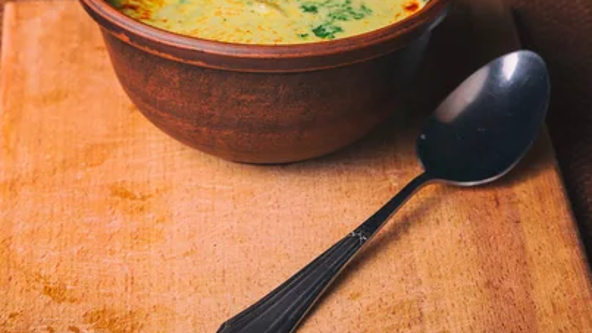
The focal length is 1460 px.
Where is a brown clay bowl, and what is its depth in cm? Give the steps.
Position in the image: (263, 75)
Opposite edges: (81, 2), (434, 25)
Apparent size = √((434 − 81)² + (25 − 2)²) = 354 px
Real size ≈ 13.1 cm
Depth = focal length × real size / apparent size = 1460 × 13.1 / 354 = 54.0 cm
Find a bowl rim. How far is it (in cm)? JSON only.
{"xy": [265, 50], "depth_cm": 50.1}
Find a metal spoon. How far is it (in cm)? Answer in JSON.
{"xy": [444, 157], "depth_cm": 57.5}
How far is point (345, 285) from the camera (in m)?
0.53
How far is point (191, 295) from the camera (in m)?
0.52
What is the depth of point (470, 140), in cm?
58.2
